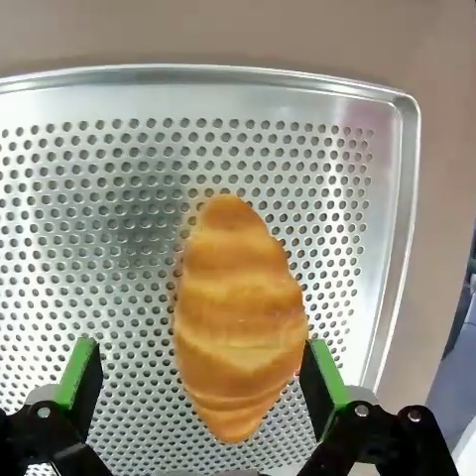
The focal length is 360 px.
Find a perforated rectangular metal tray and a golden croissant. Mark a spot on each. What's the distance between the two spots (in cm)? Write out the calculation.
Perforated rectangular metal tray: pixel (45, 193), depth: about 16.6 cm
Golden croissant: pixel (241, 326), depth: about 15.2 cm
Gap across the image: about 11.2 cm
Depth gap = 16.6 - 15.2 = 1.4 cm
Straight-line distance = sqrt(gap across the image^2 + depth gap^2) = sqrt(11.2^2 + 1.4^2) = 11.3 cm
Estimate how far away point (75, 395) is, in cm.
10.2
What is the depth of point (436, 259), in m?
0.218
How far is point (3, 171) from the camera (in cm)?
15.9
